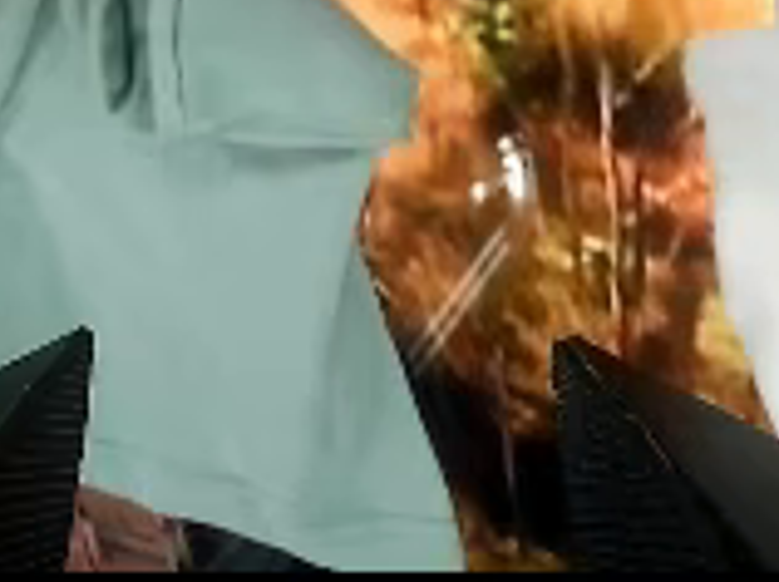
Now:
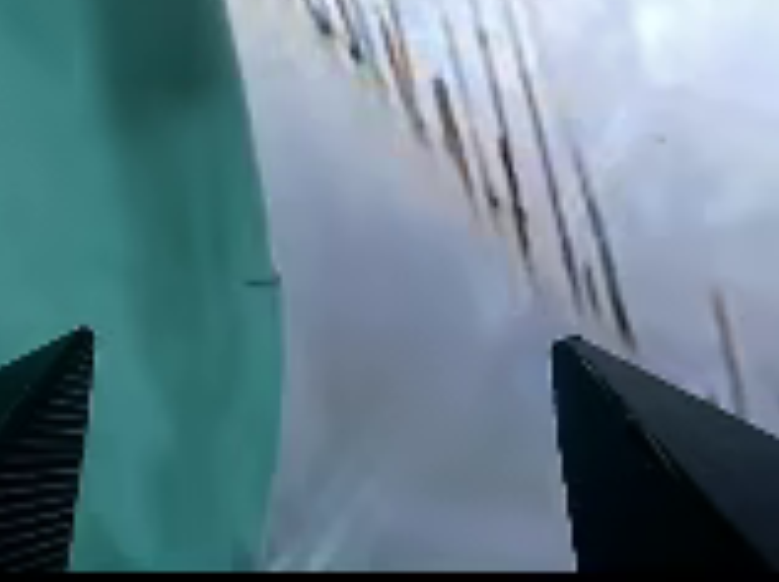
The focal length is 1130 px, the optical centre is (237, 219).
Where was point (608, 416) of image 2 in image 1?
on the gripper
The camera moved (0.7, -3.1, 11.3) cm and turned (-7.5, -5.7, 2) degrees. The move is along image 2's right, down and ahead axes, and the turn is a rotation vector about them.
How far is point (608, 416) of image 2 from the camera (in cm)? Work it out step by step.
In image 1: it moves with the camera, so can't triangulate
Estimated depth: about 15.6 cm
